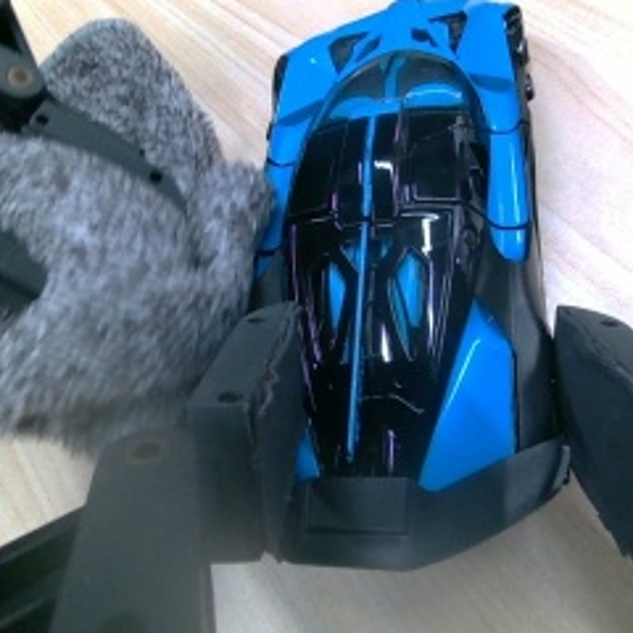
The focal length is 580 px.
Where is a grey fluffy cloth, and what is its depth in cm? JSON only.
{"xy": [98, 354], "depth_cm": 10.7}
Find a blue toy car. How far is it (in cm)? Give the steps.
Position in the image: (402, 243)
Edges: (257, 297), (538, 271)
Size in the image = √((538 - 257)² + (297 - 271)²) = 282 px
Physical size ≈ 5.9 cm
Depth = focal length · physical size / size in the image = 580 · 5.9 / 282 = 12.1 cm
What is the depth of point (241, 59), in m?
0.202
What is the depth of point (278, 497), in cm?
7.9
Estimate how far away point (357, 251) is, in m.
0.114
